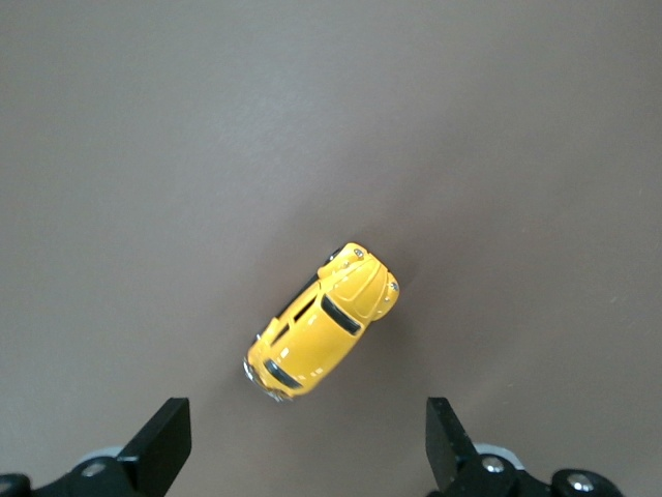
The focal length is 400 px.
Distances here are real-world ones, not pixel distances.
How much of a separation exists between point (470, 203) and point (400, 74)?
0.298ft

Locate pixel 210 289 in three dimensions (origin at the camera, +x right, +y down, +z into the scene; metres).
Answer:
(-0.079, 0.023, 0.255)

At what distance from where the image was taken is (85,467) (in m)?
0.103

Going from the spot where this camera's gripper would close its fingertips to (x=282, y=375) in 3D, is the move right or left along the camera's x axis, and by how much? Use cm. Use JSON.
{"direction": "left", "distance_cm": 2.0}

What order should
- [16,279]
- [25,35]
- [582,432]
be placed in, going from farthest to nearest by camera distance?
[582,432], [16,279], [25,35]

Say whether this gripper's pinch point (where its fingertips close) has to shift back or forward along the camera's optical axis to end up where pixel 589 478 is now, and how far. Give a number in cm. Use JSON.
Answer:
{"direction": "back", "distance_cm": 7.1}

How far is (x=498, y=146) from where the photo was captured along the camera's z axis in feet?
0.824

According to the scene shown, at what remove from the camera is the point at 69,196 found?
241mm

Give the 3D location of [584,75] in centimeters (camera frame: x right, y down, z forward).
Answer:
(15.6, -11.1, 24.8)

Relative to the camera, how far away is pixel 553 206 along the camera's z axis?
0.259 metres

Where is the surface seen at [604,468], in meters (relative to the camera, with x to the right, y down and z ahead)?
(0.198, 0.158, 0.292)

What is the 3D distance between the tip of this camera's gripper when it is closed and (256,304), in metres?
0.106

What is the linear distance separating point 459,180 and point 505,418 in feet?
0.558

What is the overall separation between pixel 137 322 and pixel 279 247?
103 mm

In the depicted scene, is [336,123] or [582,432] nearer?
[336,123]

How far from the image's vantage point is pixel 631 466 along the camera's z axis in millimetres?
292

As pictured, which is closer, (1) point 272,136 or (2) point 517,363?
(1) point 272,136

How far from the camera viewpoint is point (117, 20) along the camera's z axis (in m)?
0.227

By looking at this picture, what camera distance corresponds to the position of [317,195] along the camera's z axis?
250 millimetres

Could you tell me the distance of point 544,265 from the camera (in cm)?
26.5

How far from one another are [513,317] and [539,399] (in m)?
0.065

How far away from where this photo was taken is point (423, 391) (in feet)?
0.900

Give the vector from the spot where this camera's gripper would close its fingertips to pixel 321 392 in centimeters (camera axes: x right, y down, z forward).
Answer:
(0.2, 3.2, 10.6)

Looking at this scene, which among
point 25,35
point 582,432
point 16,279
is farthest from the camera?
point 582,432

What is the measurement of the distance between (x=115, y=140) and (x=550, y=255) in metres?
0.284

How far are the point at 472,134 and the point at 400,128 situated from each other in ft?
0.149
